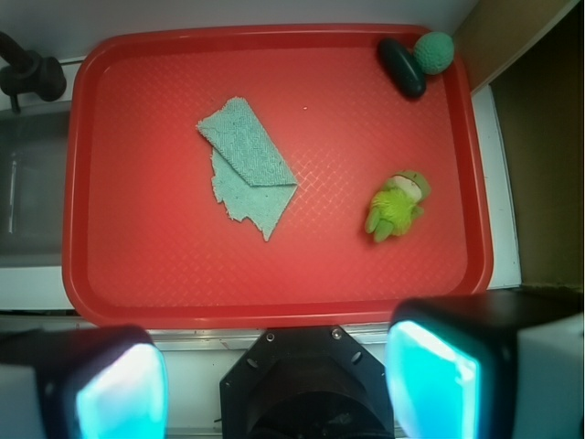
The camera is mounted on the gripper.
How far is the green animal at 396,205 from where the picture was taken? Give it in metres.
About 0.280 m from the camera.
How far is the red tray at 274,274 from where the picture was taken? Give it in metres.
About 0.299 m from the camera.
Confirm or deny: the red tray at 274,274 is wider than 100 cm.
no
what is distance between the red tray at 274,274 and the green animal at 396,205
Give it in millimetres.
~134 mm
